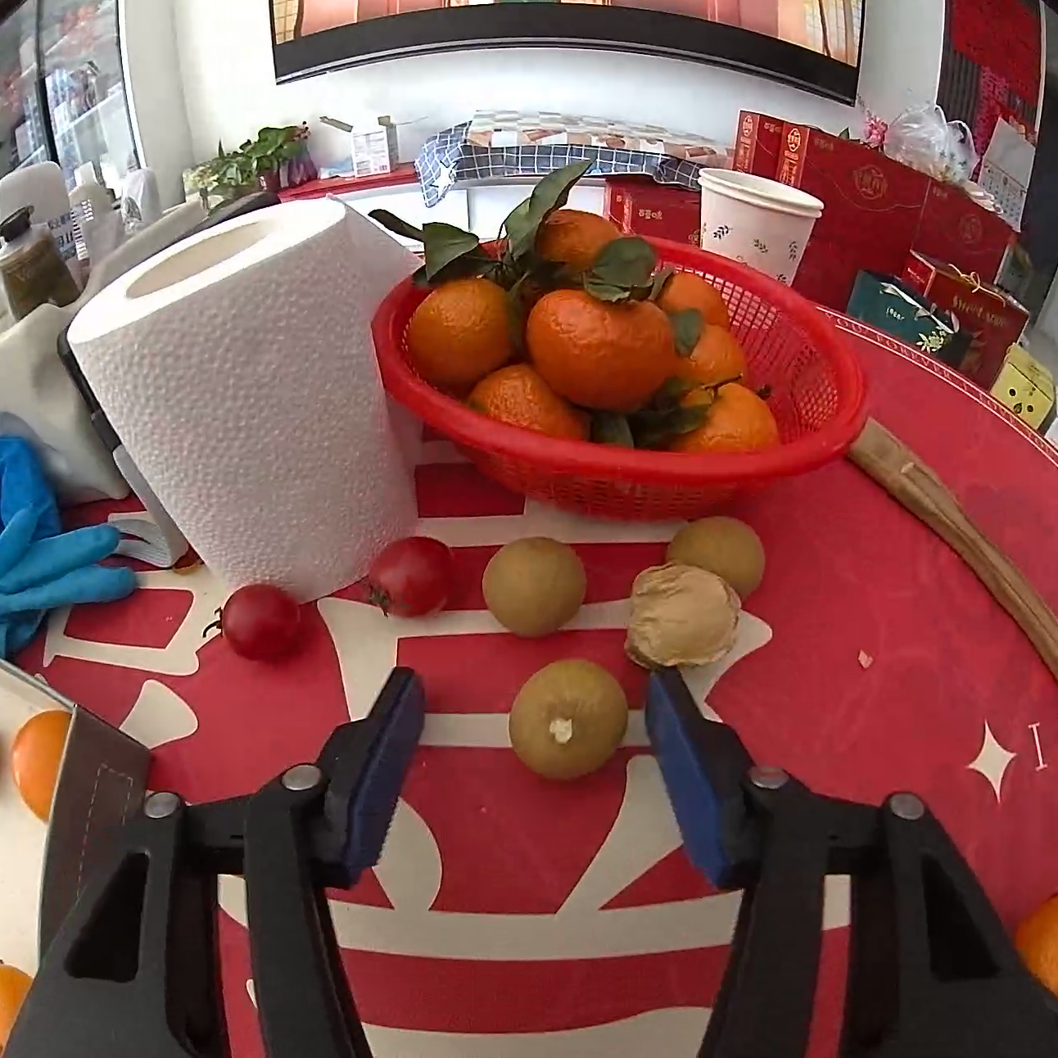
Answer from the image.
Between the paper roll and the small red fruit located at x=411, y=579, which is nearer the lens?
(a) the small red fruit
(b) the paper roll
(b) the paper roll
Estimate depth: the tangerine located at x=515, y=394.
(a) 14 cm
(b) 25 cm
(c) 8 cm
(a) 14 cm
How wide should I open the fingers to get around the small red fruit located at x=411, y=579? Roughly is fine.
2 cm
